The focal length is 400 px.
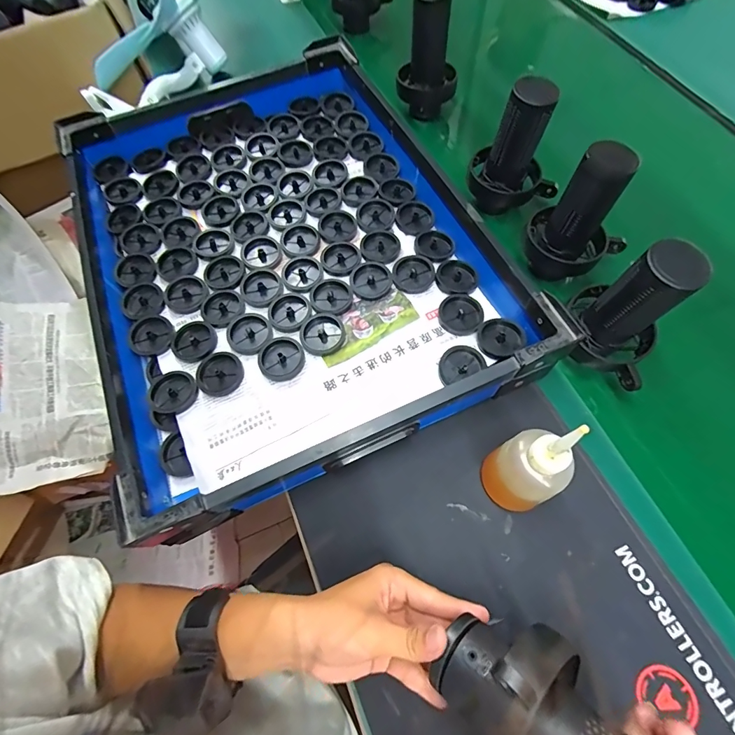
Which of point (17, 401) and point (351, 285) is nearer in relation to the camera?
point (351, 285)

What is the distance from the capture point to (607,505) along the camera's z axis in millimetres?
402

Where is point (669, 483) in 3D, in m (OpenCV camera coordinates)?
(0.360, 0.138, 0.478)

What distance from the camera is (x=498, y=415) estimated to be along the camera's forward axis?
1.477 ft

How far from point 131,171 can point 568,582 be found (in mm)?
803

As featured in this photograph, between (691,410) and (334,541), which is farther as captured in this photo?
(691,410)

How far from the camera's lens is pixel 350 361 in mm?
467

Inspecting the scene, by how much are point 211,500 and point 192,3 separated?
0.842 m

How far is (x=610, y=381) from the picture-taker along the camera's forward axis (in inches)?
18.81

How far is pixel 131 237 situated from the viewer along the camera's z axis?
1.862 feet

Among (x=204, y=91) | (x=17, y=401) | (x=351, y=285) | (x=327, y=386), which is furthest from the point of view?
(x=17, y=401)

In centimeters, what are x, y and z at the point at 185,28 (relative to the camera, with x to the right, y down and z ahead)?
(-32.0, -59.5, 70.4)

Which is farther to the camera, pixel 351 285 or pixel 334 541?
pixel 351 285

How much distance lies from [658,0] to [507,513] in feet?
3.586

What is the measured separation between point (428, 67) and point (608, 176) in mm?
388

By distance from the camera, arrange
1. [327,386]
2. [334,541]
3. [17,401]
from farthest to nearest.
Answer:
1. [17,401]
2. [327,386]
3. [334,541]

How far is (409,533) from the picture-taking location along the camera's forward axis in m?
0.402

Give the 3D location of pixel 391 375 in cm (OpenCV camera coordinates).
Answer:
(2.8, 0.9, 45.7)

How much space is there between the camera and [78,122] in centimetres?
58.9

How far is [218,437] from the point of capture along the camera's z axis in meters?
0.431

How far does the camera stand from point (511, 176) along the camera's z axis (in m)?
0.539

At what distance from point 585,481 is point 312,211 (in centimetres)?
48.6

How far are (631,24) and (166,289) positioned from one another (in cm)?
101.6
